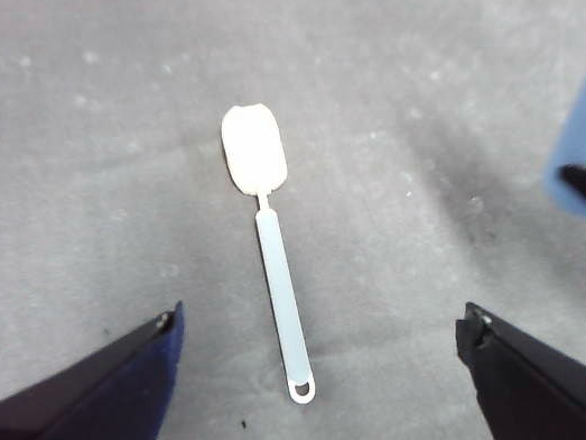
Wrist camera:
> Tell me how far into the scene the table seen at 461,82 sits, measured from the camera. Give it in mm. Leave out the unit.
652
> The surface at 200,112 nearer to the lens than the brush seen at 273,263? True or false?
false
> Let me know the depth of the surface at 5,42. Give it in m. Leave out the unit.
0.570
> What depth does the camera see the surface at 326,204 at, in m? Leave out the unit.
0.495
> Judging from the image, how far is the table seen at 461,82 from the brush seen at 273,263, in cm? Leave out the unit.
39.3
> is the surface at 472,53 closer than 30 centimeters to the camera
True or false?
false
